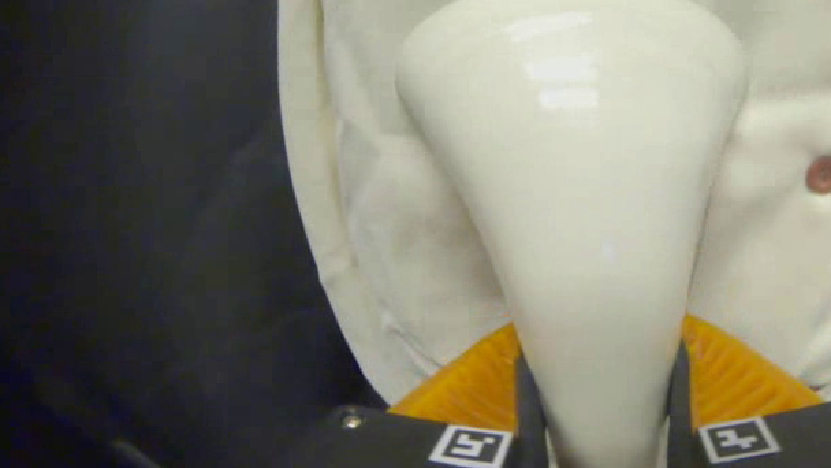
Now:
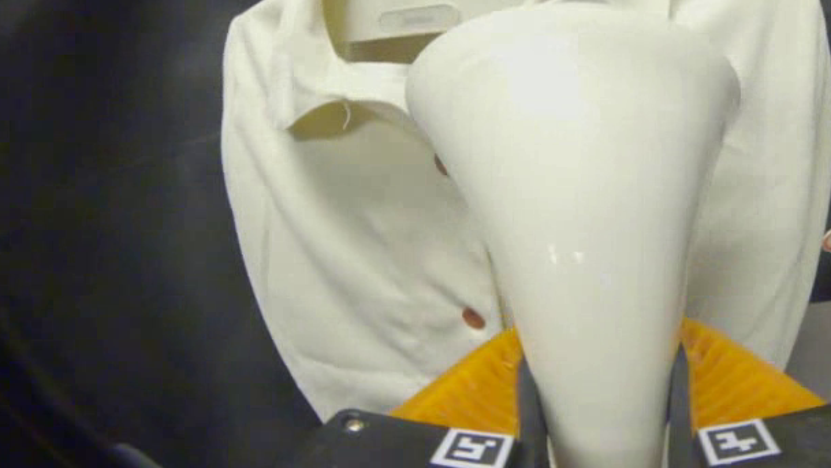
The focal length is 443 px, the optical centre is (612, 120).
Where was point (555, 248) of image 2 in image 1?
moved
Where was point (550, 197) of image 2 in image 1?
moved
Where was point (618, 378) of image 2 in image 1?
moved
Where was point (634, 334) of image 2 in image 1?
moved
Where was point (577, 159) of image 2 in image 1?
moved
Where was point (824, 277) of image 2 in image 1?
out of view
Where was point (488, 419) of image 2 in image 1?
on the gripper
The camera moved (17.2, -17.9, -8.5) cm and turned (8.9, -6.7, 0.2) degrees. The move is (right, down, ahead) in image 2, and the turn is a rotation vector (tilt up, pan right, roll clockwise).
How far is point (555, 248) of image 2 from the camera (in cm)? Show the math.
In image 1: it moved, so can't triangulate
Depth ≈ 9.7 cm
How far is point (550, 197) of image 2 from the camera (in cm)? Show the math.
In image 1: it moved, so can't triangulate
Depth ≈ 9.9 cm
